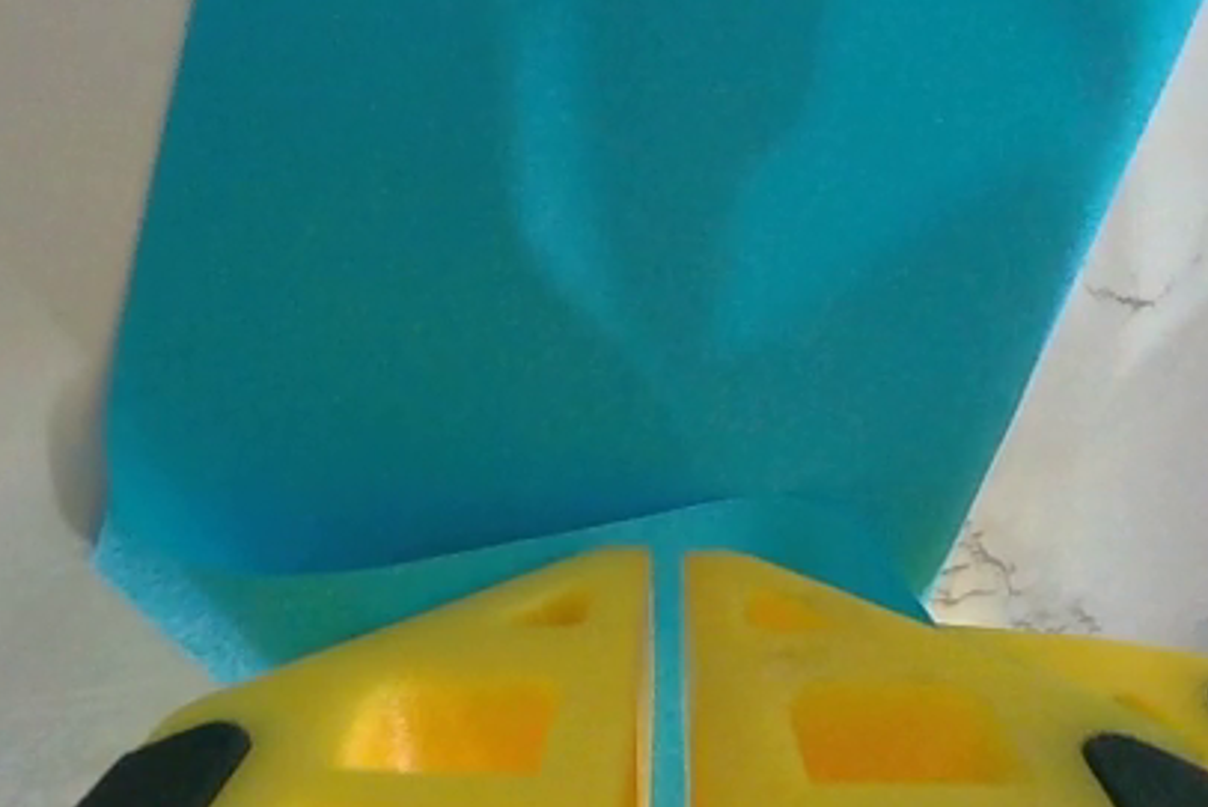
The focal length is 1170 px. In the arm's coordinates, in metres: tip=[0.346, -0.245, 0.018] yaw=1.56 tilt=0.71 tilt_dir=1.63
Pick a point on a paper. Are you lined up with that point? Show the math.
Paper: pixel (721, 46)
Going straight down, the gripper lands at: (610, 561)
Offset right in the image ≈ 0.011 m
Offset up in the image ≈ 0.044 m
Image right, in the arm's axes = (cos(yaw), sin(yaw)) = (cos(1.56), sin(1.56)) = (0.011, 1.000)
Image up, in the arm's axes = (-sin(yaw), cos(yaw)) = (-1.000, 0.011)
Move = offset right × image right + offset up × image up = 0.011 × (0.011, 1.000) + 0.044 × (-1.000, 0.011) = (-0.044, 0.011) m
Goal = tip + move = (0.346, -0.245) + (-0.044, 0.011) = (0.302, -0.234) m
Length of the move = √((-0.044)² + 0.011²) = 0.045 m
Lined up (within 0.02 m)? 0.045 ≥ 0.02, so no
